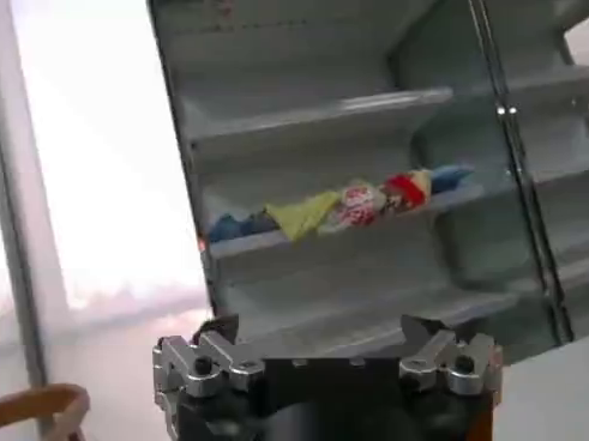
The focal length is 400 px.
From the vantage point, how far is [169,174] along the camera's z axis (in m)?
1.623

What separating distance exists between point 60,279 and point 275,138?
998 mm

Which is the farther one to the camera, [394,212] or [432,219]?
[432,219]

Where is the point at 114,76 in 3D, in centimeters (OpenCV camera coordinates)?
(-74.7, -60.0, 164.6)

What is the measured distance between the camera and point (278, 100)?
1565mm

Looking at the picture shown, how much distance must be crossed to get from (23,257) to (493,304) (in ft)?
5.493

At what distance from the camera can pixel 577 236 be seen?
1.705 metres

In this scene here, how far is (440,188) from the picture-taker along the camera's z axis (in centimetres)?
127.5

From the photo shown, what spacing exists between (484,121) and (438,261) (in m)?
0.588

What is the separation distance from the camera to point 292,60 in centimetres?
157.6

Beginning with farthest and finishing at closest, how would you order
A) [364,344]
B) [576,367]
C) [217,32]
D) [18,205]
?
[18,205], [217,32], [364,344], [576,367]

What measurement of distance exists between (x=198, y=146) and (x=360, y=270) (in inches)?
29.41

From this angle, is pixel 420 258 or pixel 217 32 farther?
pixel 420 258

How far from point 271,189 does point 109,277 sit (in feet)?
2.363

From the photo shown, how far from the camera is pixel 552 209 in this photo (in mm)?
1675

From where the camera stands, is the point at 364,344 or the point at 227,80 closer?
the point at 364,344

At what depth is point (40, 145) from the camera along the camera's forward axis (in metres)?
1.559

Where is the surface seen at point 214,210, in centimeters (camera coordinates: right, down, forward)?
(-29.4, -3.7, 145.6)

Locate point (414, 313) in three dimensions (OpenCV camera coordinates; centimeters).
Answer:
(39.1, 30.3, 128.2)

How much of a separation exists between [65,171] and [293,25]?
103.8cm

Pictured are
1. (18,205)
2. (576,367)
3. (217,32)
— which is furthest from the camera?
(18,205)

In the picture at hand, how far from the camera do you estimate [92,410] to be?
4.886 ft

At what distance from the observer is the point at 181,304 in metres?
1.567
